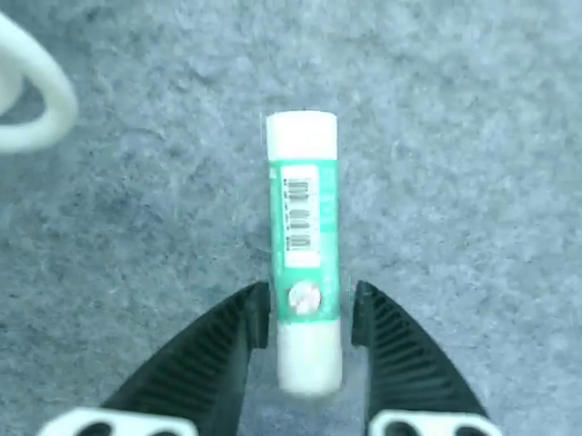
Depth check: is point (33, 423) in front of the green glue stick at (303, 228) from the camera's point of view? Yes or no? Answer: no
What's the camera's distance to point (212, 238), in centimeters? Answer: 15.5 centimeters
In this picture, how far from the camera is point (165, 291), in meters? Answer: 0.162 meters
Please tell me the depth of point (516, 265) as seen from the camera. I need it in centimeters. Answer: 15.4 centimeters
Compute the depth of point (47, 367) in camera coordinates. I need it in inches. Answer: 6.8 inches
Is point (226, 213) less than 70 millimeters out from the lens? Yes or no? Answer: no
